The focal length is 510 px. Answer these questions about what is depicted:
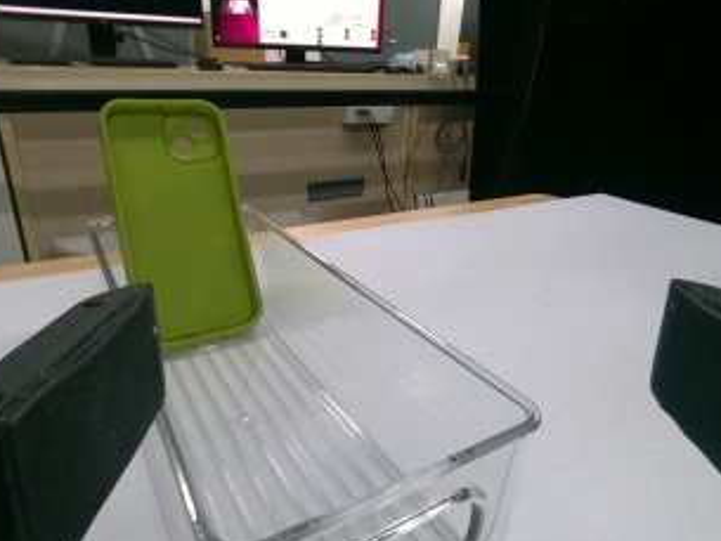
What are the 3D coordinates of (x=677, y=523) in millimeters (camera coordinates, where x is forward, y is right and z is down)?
(209, 129, 103)

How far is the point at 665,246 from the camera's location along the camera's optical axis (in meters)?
0.528

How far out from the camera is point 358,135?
1679 mm

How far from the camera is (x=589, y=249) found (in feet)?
1.697

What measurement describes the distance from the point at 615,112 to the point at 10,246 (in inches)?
63.73

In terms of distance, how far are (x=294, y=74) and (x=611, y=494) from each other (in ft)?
4.975

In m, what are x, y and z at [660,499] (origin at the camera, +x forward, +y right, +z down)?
(0.221, 0.129, 0.099)

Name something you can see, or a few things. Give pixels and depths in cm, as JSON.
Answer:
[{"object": "case", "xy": [180, 223], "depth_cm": 31.9}, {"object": "tray", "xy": [466, 405], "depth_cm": 17.6}]

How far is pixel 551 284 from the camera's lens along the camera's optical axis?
431 mm

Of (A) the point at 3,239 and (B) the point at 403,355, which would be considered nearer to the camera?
(B) the point at 403,355

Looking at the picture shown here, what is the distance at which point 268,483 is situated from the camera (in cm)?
21.8

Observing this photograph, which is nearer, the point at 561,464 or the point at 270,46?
the point at 561,464

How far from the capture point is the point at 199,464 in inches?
8.91

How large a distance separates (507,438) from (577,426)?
0.478ft

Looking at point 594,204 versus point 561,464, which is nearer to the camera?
point 561,464

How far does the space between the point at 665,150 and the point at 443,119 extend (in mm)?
757

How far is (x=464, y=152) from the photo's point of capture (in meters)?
1.934

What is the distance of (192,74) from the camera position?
135.4cm
